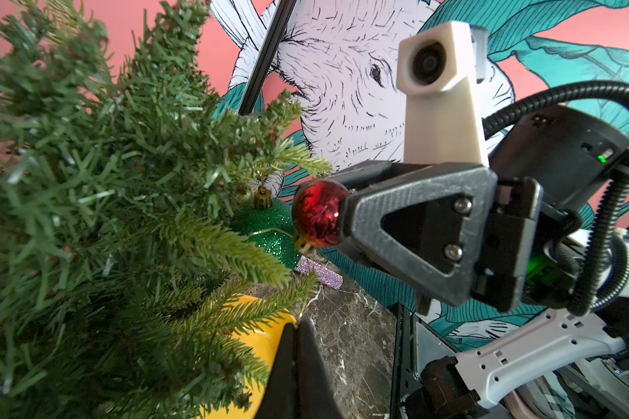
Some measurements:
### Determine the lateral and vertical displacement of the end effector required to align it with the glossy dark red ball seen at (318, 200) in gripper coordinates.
0.9 cm right and 4.3 cm up

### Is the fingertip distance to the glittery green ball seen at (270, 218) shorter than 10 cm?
Yes

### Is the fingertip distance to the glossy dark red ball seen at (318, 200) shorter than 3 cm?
No

